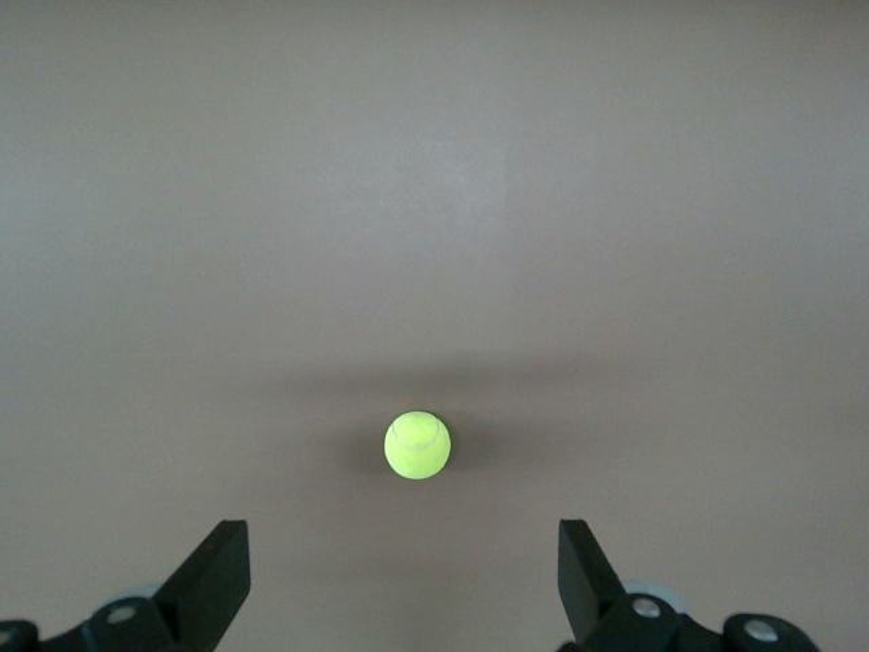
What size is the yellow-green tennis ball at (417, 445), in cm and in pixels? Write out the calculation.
Physical size ≈ 6.2 cm
Edges: (417, 412), (417, 478)
Size in the image = 478 − 412 = 66 px
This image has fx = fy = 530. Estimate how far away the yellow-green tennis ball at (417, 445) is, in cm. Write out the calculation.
Distance from the camera = focal length × physical size / size in the image = 530 × 6.2 / 66 = 49.8 cm
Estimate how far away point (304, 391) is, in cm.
55.0
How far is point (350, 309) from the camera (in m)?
0.537
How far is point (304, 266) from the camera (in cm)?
53.1
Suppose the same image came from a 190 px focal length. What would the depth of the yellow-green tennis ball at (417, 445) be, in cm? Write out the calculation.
Distance from the camera = focal length × physical size / size in the image = 190 × 6.2 / 66 = 17.8 cm
